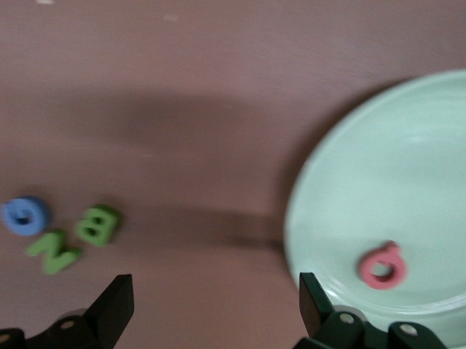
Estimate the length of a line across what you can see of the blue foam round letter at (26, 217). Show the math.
Actual size ≈ 3.2 cm
Opposite edges: (26, 196), (26, 235)
Size in pixels = 235 - 196 = 39 px
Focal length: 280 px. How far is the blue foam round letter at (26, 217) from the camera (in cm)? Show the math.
Distance from the camera = focal length × actual size / size in pixels = 280 × 3.2 / 39 = 23.0 cm
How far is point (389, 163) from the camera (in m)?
0.19
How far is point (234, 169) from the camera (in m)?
0.20
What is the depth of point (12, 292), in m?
0.24
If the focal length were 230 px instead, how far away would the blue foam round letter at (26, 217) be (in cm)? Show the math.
Distance from the camera = focal length × actual size / size in pixels = 230 × 3.2 / 39 = 18.9 cm
